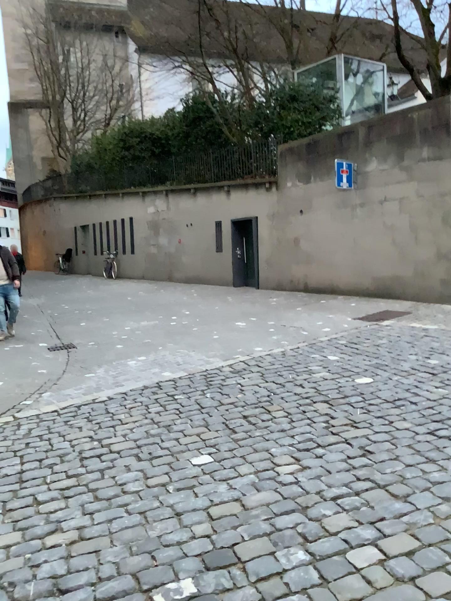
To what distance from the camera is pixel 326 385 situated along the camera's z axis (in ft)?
14.4

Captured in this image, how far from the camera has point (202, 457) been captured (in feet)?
10.2

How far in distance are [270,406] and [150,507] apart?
64.8 inches

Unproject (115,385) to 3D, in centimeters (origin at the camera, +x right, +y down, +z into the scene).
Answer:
(-107, 89, 485)

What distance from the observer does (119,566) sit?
2062mm

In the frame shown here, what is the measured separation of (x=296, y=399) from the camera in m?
4.10

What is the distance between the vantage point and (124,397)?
4.53 m

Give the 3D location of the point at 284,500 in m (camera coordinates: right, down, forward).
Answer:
(0.30, 1.02, 2.47)

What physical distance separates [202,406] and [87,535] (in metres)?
1.88

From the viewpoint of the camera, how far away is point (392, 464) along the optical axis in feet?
9.05

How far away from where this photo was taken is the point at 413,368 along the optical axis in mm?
4652

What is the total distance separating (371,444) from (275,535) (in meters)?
1.14

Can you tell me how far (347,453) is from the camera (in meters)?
2.97

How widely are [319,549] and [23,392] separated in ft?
12.1

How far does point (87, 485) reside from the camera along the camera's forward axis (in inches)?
112

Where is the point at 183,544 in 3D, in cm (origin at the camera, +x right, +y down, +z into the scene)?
(-18, 109, 217)
